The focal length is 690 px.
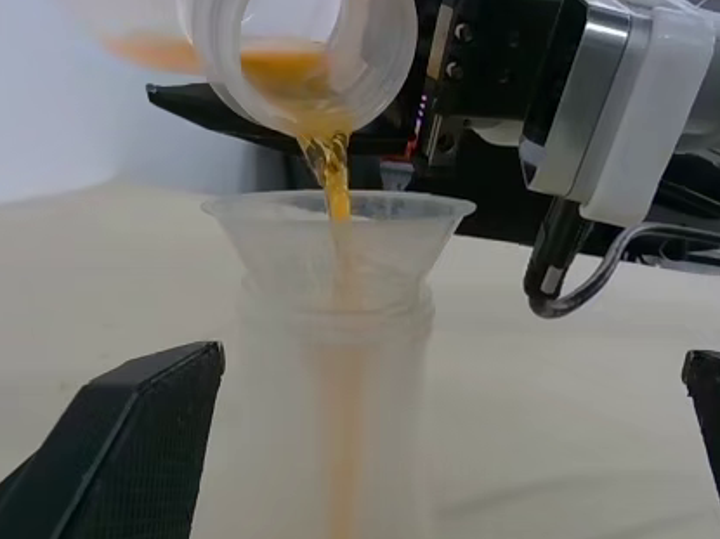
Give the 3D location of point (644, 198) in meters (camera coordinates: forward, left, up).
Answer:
(0.165, -0.070, 0.017)

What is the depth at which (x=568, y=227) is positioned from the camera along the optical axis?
192 millimetres

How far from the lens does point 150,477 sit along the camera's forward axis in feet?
0.239

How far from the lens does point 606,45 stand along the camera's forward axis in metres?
0.153

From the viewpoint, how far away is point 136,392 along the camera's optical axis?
7.4 cm

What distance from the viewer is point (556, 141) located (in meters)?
0.162

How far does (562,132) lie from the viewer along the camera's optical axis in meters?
0.165

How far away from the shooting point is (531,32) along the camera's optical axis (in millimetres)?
168

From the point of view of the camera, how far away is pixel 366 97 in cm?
17.1

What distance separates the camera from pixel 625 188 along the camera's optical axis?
16.2 cm
